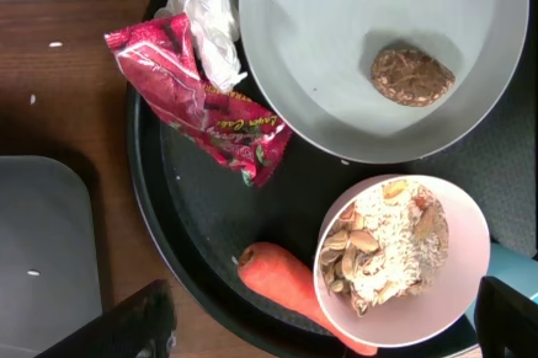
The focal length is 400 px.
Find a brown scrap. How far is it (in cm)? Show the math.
Location: (413, 74)
Endpoints: (377, 54), (439, 98)
Size in the image = sqrt((439 - 377)**2 + (98 - 54)**2) = 76 px
Physical size ~ 4.9 cm
Depth = focal length * physical size / size in the image = 400 * 4.9 / 76 = 25.8 cm
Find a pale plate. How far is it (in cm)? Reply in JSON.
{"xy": [340, 23], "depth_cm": 25.8}
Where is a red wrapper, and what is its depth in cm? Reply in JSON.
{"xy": [198, 99], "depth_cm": 23.7}
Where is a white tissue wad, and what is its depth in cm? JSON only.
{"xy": [211, 23], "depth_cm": 21.7}
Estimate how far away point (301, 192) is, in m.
0.280
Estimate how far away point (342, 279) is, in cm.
27.1
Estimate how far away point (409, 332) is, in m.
0.273
